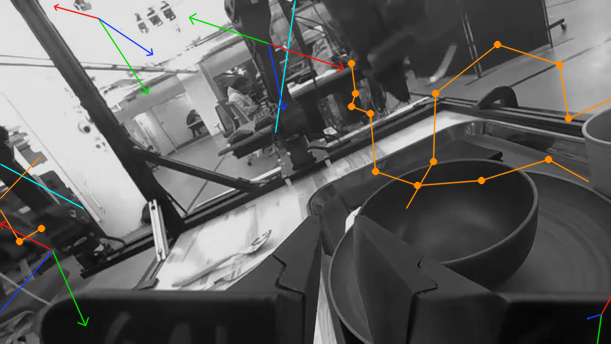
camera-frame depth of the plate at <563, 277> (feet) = 0.8
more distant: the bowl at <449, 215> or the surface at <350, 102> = surface at <350, 102>
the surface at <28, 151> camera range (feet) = 11.0
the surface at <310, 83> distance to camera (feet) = 4.4
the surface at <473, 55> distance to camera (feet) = 11.6
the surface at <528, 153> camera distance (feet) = 1.4
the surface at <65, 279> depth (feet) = 7.6
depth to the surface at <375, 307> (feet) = 0.3
